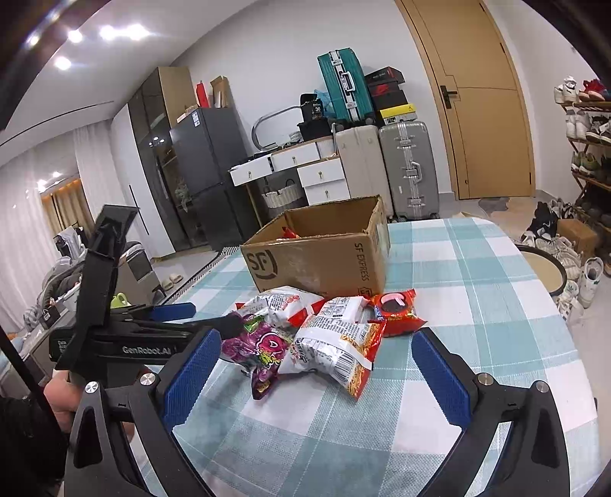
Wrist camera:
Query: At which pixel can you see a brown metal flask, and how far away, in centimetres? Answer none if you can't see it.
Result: none
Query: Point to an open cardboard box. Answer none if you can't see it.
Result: [321, 264]
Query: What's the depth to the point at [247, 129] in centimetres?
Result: 233.8 centimetres
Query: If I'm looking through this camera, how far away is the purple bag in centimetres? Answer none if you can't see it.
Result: 23.6 centimetres
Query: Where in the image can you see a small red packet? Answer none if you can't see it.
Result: [397, 312]
